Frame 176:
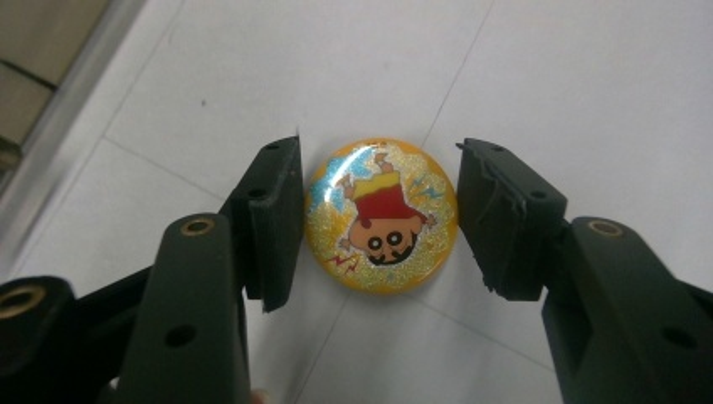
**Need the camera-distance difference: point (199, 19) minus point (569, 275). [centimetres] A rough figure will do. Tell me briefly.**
Around 5 cm deeper.

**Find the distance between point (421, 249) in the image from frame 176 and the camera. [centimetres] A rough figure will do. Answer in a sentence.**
It's 9 cm away.

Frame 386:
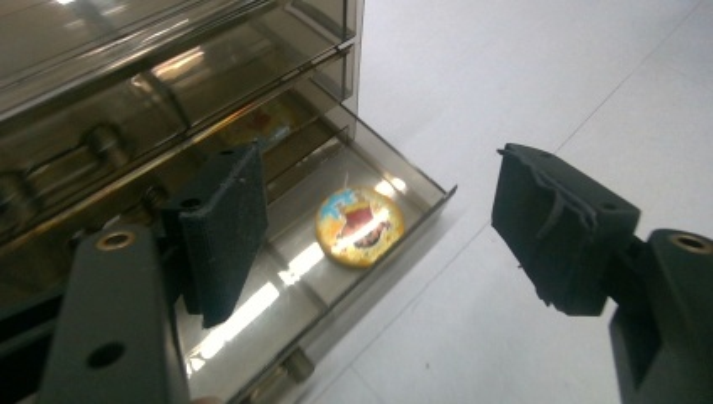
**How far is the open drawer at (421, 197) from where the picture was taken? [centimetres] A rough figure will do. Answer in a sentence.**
It's 19 cm away.

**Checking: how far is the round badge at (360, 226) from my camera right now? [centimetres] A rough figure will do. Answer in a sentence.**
I'd say 18 cm.

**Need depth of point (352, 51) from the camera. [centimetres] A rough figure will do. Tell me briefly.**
16 cm or so.

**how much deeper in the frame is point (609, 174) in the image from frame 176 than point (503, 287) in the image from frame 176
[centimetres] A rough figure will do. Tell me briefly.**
4 cm behind.

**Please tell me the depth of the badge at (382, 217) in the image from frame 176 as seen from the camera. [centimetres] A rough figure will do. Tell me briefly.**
9 cm or so.

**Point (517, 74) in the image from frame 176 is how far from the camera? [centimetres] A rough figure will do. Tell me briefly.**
Roughly 12 cm.

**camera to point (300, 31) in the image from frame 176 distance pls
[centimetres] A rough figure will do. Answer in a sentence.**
It's 12 cm away.

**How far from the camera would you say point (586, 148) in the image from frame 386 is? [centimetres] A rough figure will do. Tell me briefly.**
Roughly 22 cm.

